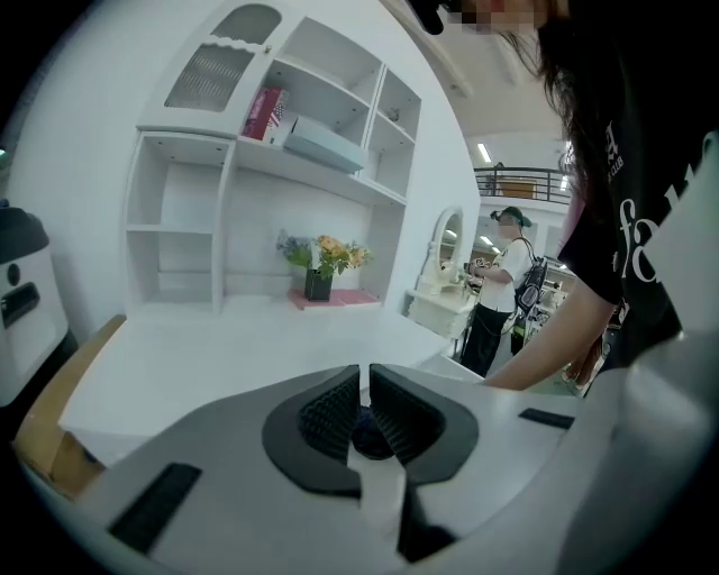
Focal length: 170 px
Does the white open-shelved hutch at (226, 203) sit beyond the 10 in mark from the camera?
Yes

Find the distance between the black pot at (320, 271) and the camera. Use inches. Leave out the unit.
23.5

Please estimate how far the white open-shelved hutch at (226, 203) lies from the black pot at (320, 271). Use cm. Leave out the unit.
38.2

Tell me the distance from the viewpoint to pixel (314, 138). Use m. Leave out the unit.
0.357

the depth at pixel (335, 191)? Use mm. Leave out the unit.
715

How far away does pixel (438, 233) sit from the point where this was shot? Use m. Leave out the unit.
1.349

